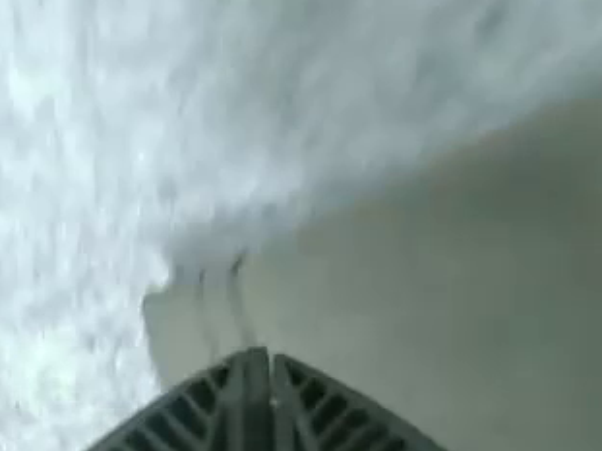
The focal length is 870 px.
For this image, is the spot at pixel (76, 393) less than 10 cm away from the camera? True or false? False.
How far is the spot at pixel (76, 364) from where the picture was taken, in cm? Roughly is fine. Roughly 18 cm from the viewpoint.
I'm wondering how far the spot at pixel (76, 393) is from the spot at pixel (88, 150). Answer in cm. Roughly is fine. roughly 5 cm
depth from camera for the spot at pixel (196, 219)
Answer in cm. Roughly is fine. 18 cm from the camera.
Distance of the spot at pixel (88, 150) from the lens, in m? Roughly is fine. Approximately 0.18 m.
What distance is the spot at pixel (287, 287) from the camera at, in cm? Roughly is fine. 17 cm from the camera.
